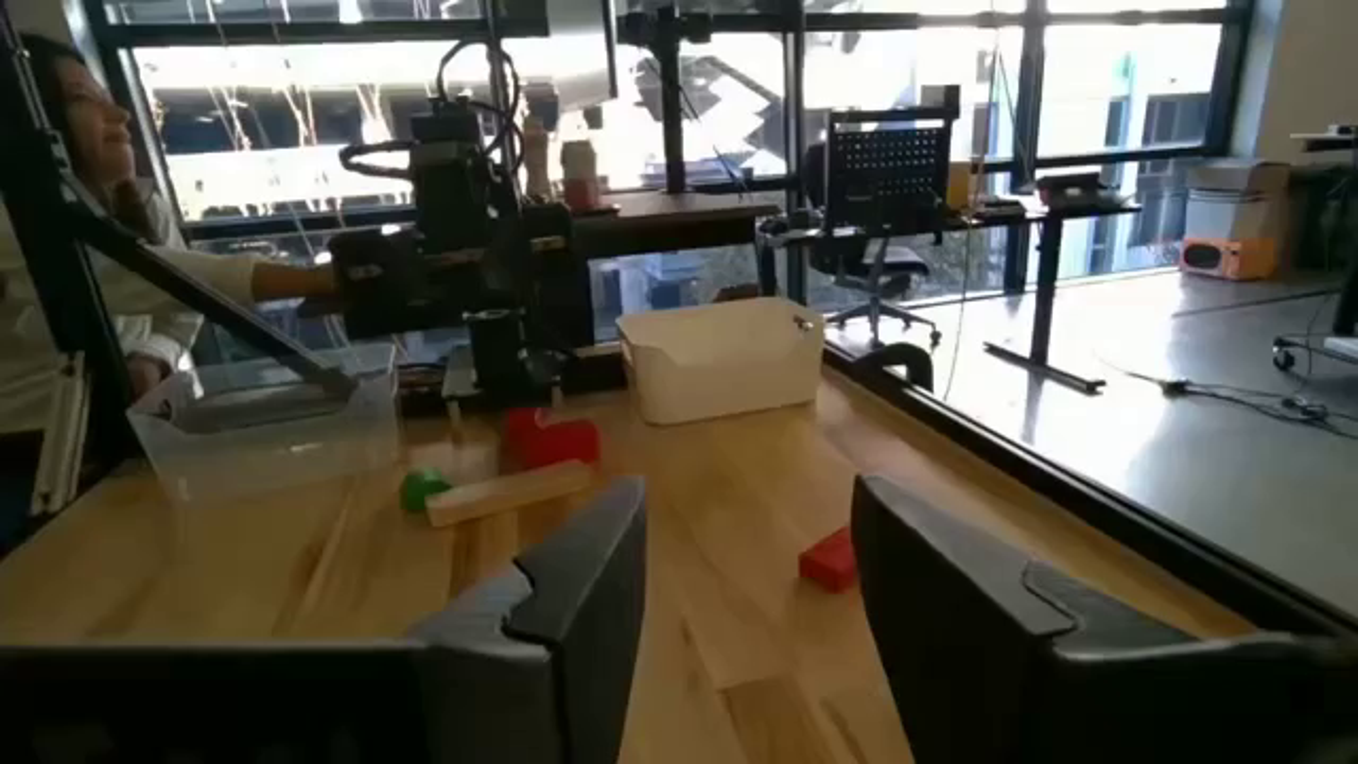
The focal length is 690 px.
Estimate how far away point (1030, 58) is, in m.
4.100
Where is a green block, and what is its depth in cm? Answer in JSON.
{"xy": [421, 484], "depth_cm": 53.2}
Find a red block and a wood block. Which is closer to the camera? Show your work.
Red block: pixel (828, 563), depth ~ 40.8 cm
Wood block: pixel (497, 495), depth ~ 52.0 cm
Compare the depths: 40.8 < 52.0
Answer: red block
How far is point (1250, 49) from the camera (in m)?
4.724
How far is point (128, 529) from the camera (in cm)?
52.0
